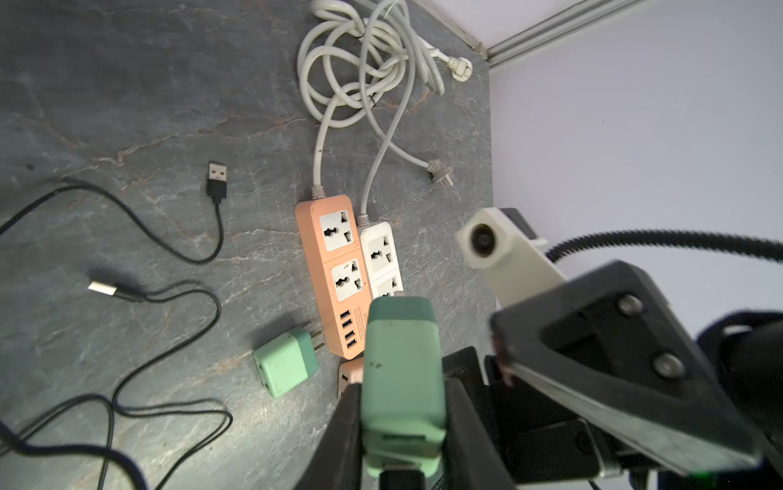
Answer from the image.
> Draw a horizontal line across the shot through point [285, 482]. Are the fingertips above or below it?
above
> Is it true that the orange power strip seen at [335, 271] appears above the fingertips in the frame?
yes
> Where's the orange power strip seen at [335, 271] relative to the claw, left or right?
left
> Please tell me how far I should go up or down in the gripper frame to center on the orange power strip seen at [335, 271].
down 0.061 meters
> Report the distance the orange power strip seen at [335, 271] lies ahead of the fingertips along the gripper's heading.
approximately 0.171 meters
